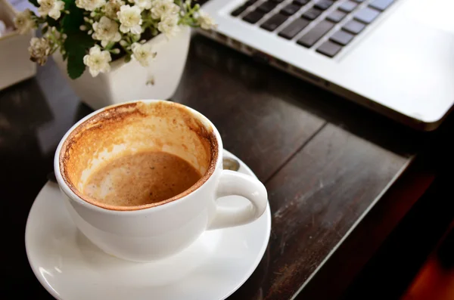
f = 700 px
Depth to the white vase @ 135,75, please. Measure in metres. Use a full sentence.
From the viewpoint of this photo, the white vase @ 135,75 is 0.467 m away.
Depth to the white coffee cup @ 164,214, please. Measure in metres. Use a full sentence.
From the viewpoint of this photo, the white coffee cup @ 164,214 is 0.360 m away.
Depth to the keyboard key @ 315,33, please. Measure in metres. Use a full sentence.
From the viewpoint of this photo, the keyboard key @ 315,33 is 0.556 m away.
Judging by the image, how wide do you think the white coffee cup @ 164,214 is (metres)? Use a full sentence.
The physical width of the white coffee cup @ 164,214 comes out to 0.088 m.
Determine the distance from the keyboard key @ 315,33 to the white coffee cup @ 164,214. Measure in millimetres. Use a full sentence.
As the crow flies, the keyboard key @ 315,33 to the white coffee cup @ 164,214 is 254 mm.
